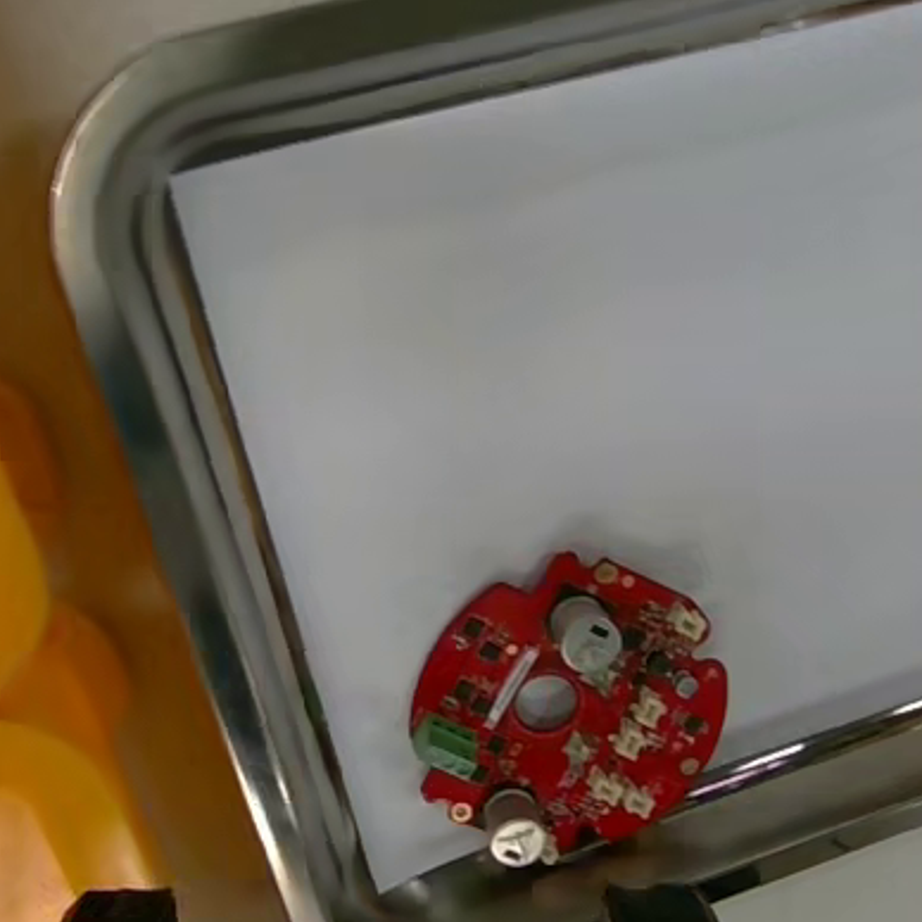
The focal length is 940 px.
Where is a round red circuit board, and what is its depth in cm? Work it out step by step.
Location: (571, 737)
Opposite edges: (417, 757), (702, 658)
Span in the image = √((702 − 417)² + (757 − 658)²) = 302 px
Physical span ≈ 8.6 cm
Distance from the camera = focal length × physical span ÷ span in the image = 940 × 8.6 ÷ 302 = 26.8 cm
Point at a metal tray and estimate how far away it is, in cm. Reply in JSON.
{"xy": [181, 455], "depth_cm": 20.1}
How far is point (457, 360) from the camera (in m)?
0.235
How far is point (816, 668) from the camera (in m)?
0.294
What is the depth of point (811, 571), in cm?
28.0
